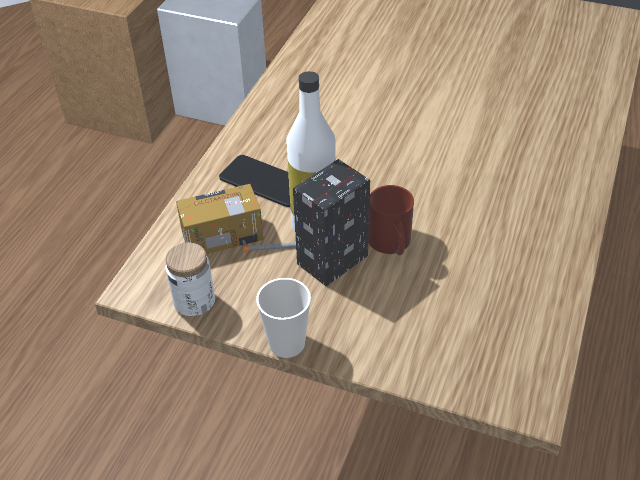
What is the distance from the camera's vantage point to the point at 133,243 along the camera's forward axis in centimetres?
249.4

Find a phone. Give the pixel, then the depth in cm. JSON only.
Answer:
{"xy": [260, 178], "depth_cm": 151.2}

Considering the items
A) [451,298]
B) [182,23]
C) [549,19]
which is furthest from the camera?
[182,23]

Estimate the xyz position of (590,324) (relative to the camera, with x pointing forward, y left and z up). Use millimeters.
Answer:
(2252, -725, -227)

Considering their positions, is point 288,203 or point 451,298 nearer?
point 451,298

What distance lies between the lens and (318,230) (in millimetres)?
1263

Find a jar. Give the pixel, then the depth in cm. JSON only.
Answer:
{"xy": [190, 279], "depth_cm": 123.9}

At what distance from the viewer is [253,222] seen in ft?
4.526

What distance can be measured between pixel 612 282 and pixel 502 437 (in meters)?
1.318

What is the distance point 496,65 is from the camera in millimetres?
1759

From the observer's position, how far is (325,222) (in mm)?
1238

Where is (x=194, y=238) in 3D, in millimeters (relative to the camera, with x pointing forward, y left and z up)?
(1362, 203, 2)

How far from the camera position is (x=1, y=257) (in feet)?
8.083

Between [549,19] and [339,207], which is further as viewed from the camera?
[549,19]

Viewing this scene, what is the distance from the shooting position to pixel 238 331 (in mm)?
1281

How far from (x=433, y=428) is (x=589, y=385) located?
0.421 m

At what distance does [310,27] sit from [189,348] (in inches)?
35.29

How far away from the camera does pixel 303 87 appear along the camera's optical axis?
122.3cm

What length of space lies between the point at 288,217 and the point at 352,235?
17.7cm
